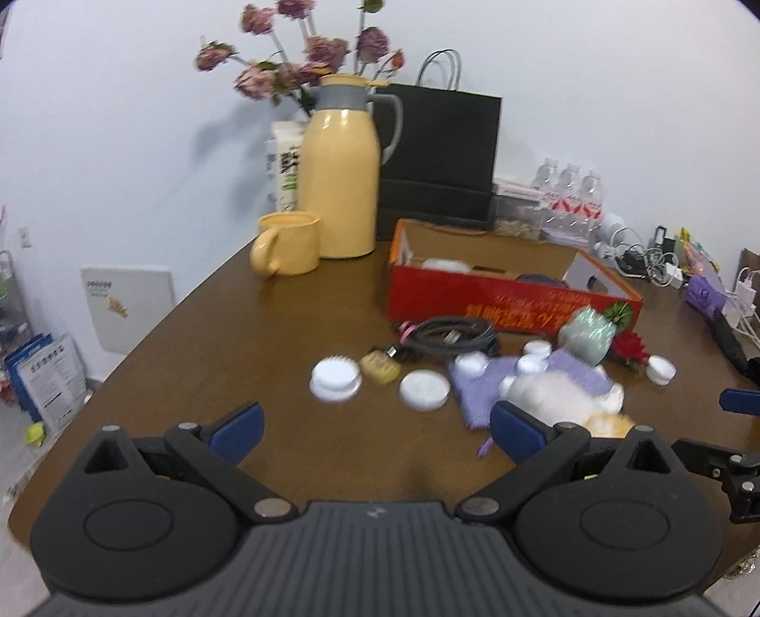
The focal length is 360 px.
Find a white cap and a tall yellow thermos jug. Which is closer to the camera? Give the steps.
White cap: at (423, 390), depth ≈ 28.9 cm
Tall yellow thermos jug: at (338, 165), depth ≈ 51.7 cm
Comparison: 28.9 < 51.7
Closer to the camera: white cap
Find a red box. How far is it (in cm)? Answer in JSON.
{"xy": [421, 294], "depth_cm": 38.3}
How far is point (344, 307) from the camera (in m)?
0.435
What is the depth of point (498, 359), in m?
0.342
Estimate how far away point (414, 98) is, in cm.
59.7
